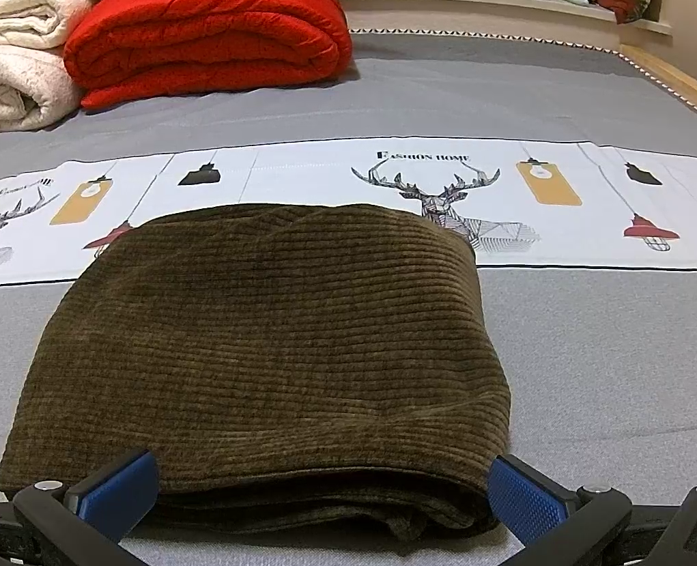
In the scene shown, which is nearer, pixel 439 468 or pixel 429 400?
pixel 439 468

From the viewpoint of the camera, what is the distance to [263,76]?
0.944 m

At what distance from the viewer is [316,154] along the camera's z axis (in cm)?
69.1

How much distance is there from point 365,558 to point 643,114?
97.7 cm

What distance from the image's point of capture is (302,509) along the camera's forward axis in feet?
0.796

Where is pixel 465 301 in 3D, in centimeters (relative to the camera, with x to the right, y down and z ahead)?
(7.5, 1.1, 32.4)

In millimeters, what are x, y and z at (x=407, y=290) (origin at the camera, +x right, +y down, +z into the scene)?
(38, 5, 328)

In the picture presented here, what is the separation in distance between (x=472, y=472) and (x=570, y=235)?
1.218 feet

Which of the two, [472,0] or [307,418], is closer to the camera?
[307,418]

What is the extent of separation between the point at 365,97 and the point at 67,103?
63.7 cm

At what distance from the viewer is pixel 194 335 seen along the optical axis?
326mm

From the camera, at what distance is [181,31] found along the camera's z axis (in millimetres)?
855

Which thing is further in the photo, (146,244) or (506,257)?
(506,257)

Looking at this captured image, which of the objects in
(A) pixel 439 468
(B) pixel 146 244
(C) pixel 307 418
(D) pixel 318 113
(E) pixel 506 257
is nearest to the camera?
(A) pixel 439 468

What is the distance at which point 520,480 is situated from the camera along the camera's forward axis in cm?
10.5

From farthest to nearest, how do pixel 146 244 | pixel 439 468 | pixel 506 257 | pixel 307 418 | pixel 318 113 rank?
pixel 318 113 > pixel 506 257 > pixel 146 244 > pixel 307 418 > pixel 439 468

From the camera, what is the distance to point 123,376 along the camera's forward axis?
29.2cm

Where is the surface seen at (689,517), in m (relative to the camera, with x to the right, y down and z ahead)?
(0.060, 0.038, 0.067)

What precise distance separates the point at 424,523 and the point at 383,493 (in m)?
0.040

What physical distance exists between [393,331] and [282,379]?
7.3 cm

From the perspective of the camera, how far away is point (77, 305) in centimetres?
34.7

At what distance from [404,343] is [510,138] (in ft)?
1.748

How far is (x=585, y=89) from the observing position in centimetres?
96.8
